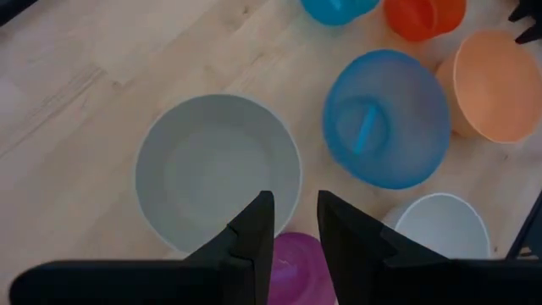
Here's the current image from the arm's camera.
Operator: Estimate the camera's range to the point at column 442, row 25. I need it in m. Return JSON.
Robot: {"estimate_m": 0.432}
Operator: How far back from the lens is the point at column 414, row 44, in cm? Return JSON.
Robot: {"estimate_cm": 43.7}
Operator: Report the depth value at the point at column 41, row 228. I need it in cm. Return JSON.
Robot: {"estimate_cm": 28.5}
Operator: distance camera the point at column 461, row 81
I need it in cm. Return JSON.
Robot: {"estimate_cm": 44.8}
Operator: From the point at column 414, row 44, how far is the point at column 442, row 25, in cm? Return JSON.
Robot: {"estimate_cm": 5.1}
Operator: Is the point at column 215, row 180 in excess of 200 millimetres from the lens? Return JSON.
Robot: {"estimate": true}
